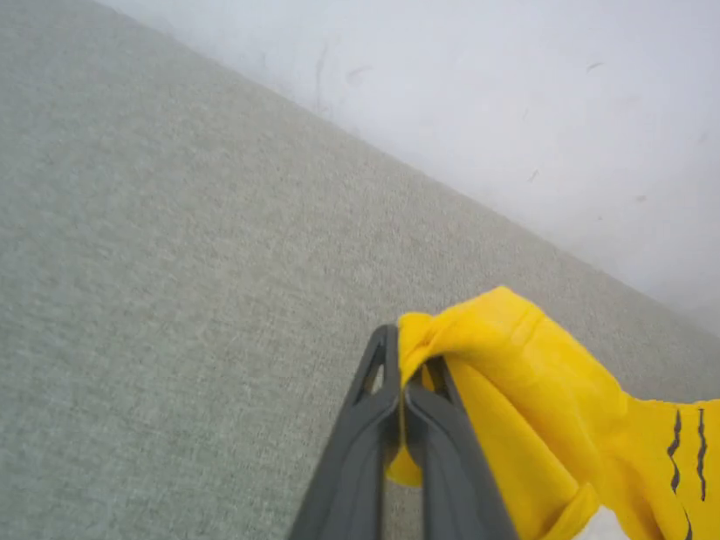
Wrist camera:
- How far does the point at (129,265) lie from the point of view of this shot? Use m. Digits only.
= 0.207
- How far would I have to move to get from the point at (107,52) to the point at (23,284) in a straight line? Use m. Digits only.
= 0.198
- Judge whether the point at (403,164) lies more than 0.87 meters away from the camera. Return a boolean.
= False
